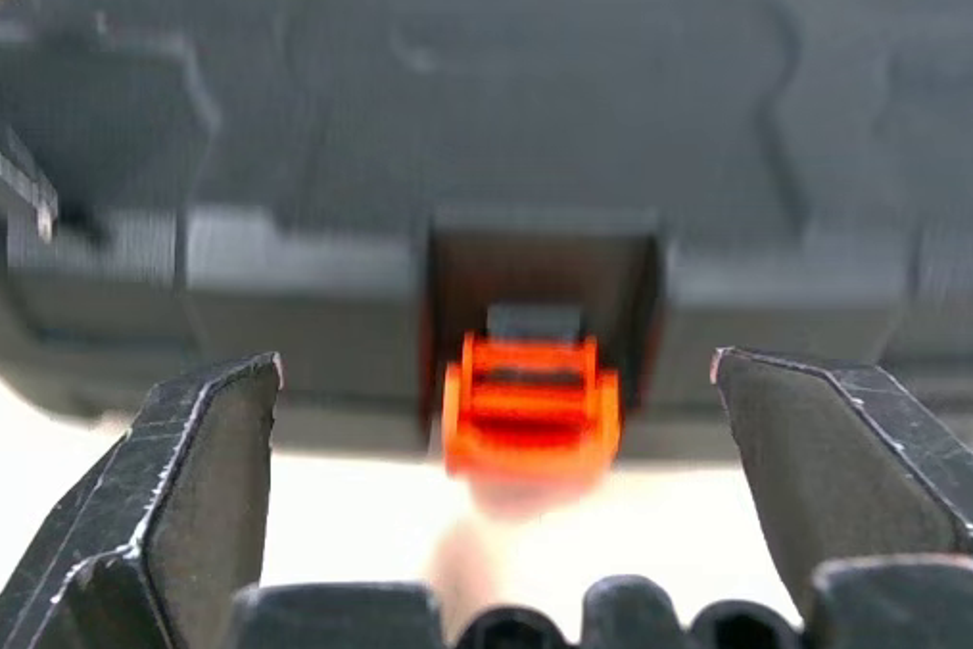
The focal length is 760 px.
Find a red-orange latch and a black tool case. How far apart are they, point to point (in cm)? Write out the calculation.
Red-orange latch: at (530, 408), depth ≈ 13.8 cm
Black tool case: at (327, 133), depth ≈ 14.0 cm
Difference across the image ≈ 6.3 cm
Depth difference = 14.0 − 13.8 = 0.2 cm
Distance = √(difference across the image² + depth difference²) = √(6.3² + 0.2²) = 6.3 cm
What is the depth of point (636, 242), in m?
0.129
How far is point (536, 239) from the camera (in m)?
0.129
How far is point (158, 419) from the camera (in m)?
0.072
